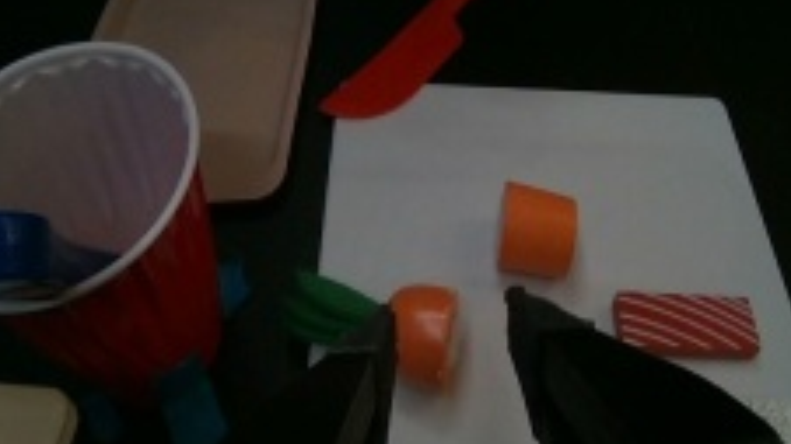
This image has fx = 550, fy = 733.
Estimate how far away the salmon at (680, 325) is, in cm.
28.8
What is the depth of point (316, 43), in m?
0.40
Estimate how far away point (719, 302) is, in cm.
29.2
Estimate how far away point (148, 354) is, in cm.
23.1
